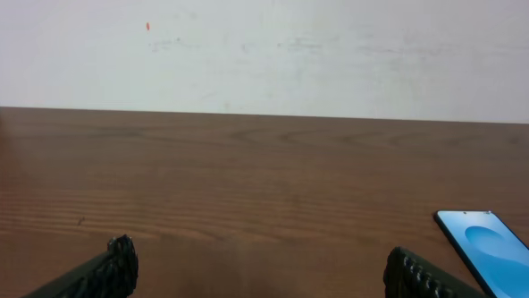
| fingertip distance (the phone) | 32.1 cm |
